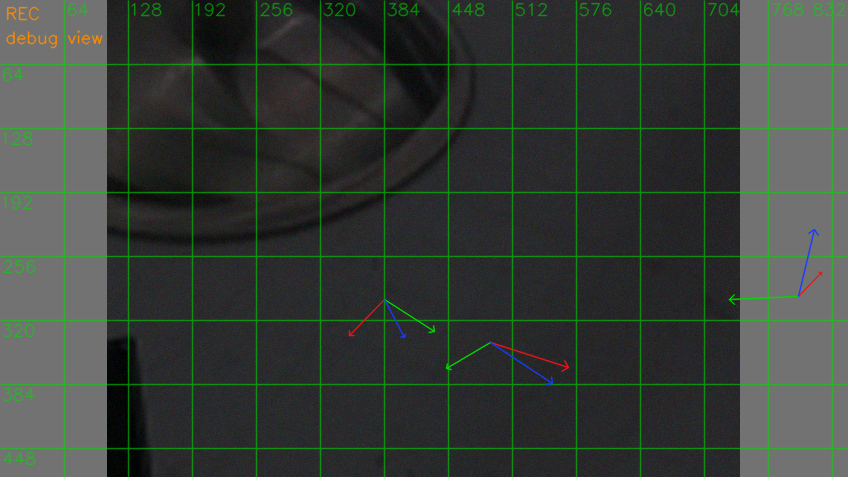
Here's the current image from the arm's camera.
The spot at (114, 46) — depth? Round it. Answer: 35 cm.
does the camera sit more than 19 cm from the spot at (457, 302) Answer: Yep.
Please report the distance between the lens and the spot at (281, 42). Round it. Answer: 35 cm.
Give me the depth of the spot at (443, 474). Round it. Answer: 23 cm.
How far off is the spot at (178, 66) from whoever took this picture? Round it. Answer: 34 cm.
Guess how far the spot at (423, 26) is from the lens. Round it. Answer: 36 cm.
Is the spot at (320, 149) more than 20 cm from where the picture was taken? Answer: Yep.
